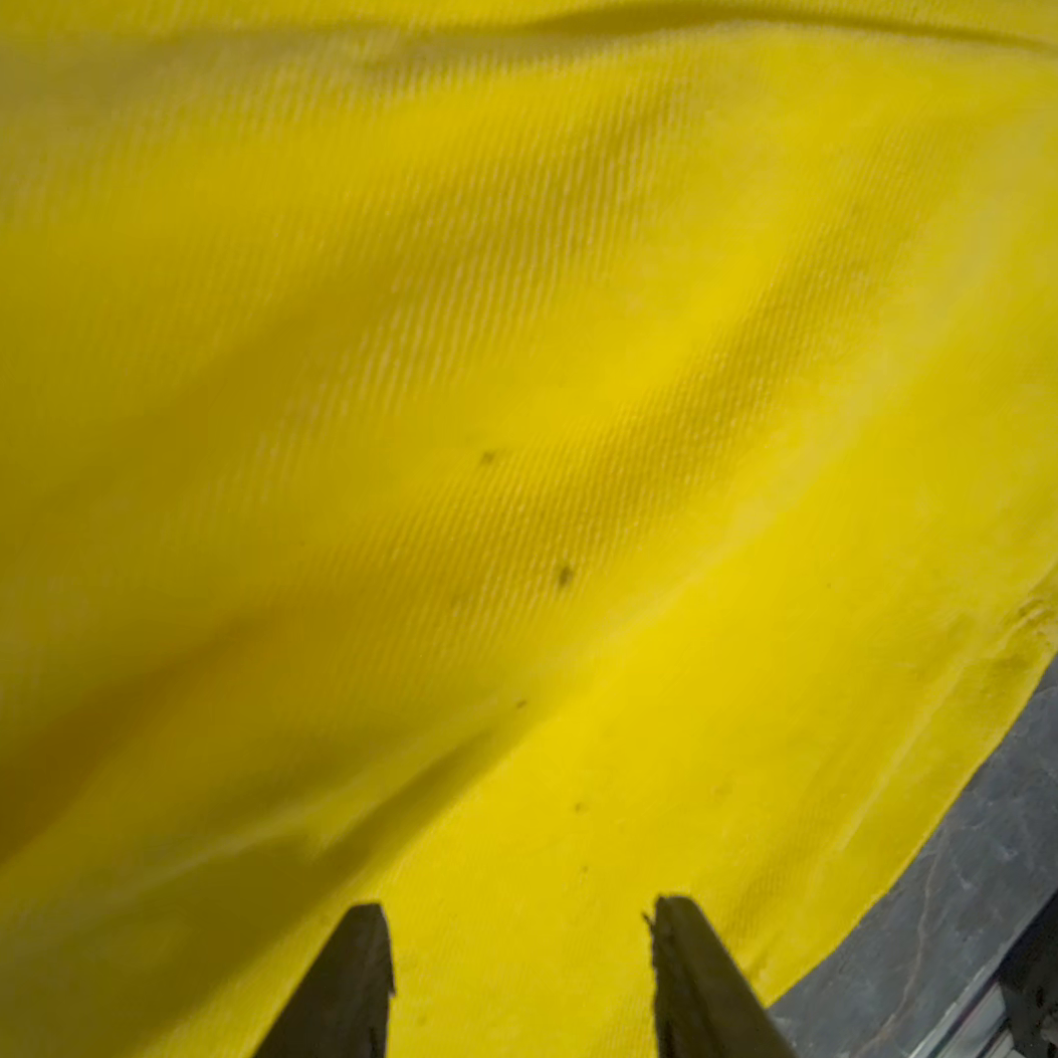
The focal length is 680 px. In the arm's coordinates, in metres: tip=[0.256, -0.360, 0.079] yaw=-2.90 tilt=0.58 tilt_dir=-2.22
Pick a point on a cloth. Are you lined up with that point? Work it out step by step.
Cloth: pixel (427, 440)
Spot straight below the gripper: (414, 822)
Error right in the picture ≈ -0.002 m
Error up in the picture ≈ 0.066 m
Picture right, in the arm's axes = (cos(yaw), sin(yaw)) = (cos(-2.90), sin(-2.90)) = (-0.971, -0.239)
Picture up, in the arm's axes = (-sin(yaw), cos(yaw)) = (0.239, -0.971)
Move = error right × picture right + error up × picture up = -0.002 × (-0.971, -0.239) + 0.066 × (0.239, -0.971) = (0.018, -0.064) m
Goal = tip + move = (0.256, -0.360) + (0.018, -0.064) = (0.274, -0.424) m
Distance to move = √(0.018² + (-0.064)²) = 0.066 m
Lined up (within 0.02 m)? 0.066 ≥ 0.02, so no
